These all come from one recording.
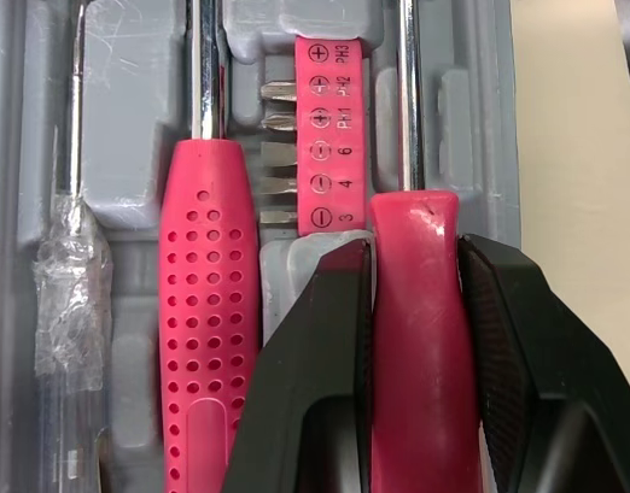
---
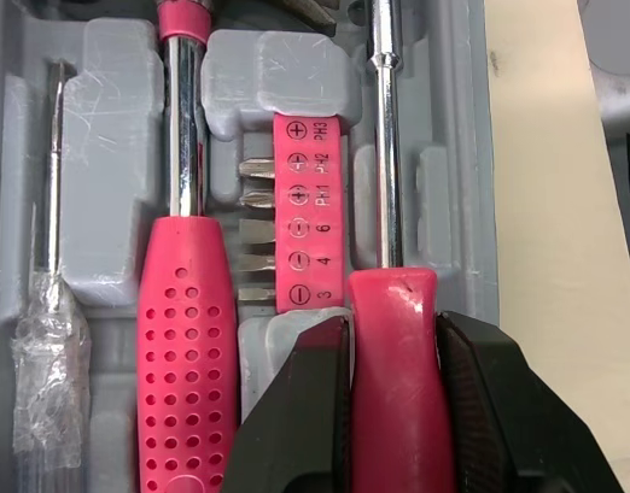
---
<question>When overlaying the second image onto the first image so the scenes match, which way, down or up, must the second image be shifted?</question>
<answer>up</answer>
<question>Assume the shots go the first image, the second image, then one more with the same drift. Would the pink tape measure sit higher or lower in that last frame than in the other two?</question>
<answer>lower</answer>
